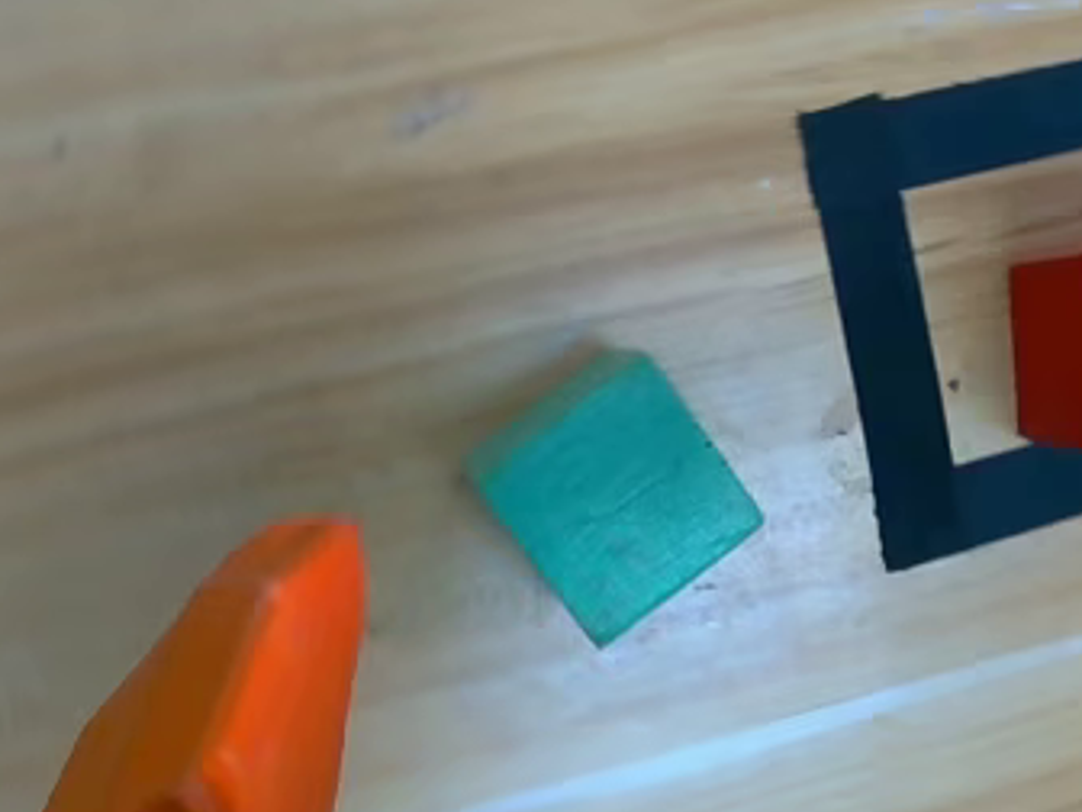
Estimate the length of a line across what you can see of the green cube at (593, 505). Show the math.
Physical size: about 4.0 cm
Opposite edges: (526, 556), (701, 424)
Apparent size = sqrt((701 - 526)^2 + (556 - 424)^2) = 219 px
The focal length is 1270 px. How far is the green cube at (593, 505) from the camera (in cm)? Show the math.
Distance from the camera = focal length * physical size / apparent size = 1270 * 4.0 / 219 = 23.2 cm
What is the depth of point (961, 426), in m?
0.287
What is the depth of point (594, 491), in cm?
23.1
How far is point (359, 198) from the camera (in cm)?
25.7
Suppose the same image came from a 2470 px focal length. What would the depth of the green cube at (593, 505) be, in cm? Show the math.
Distance from the camera = focal length * physical size / apparent size = 2470 * 4.0 / 219 = 45.1 cm
